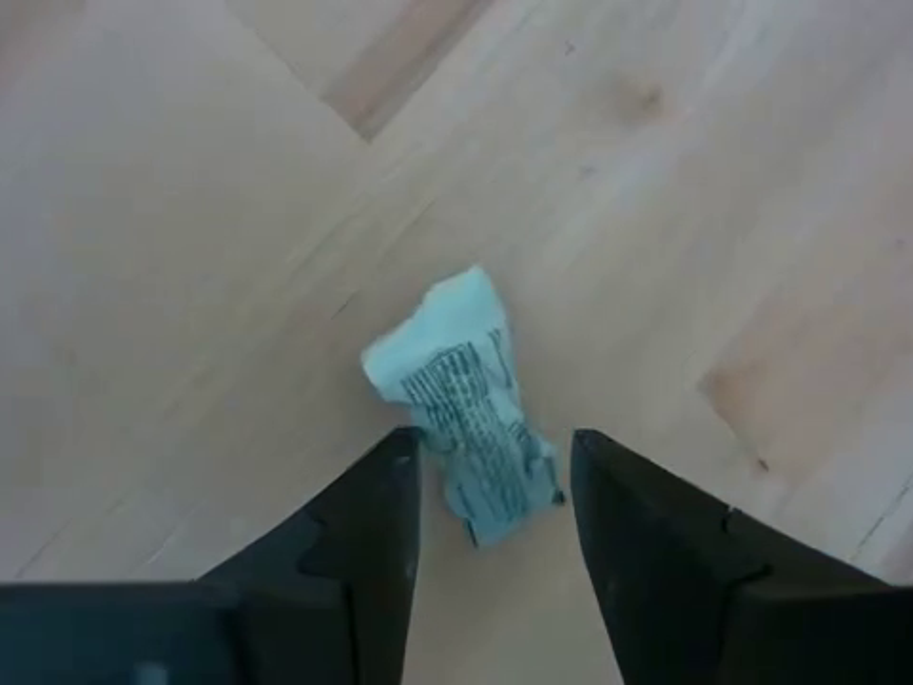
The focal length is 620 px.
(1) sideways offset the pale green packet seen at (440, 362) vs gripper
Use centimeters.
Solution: Left 1.1cm
